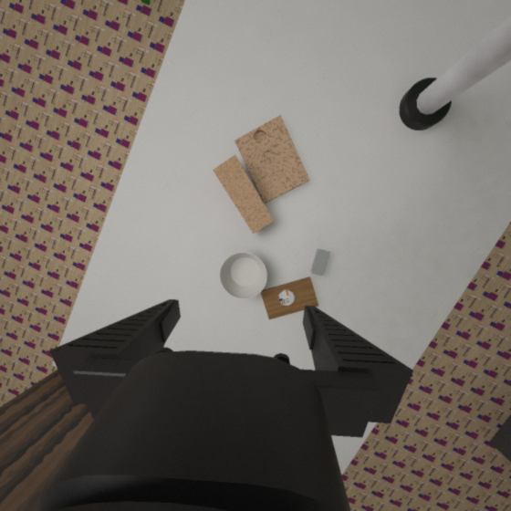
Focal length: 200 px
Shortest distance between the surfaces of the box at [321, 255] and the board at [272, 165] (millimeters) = 146 millimetres
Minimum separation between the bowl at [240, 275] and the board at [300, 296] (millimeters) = 20 millimetres
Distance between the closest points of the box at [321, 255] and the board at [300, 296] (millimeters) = 12 millimetres
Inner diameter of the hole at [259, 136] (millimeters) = 26 millimetres
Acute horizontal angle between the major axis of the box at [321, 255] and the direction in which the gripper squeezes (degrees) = 78°
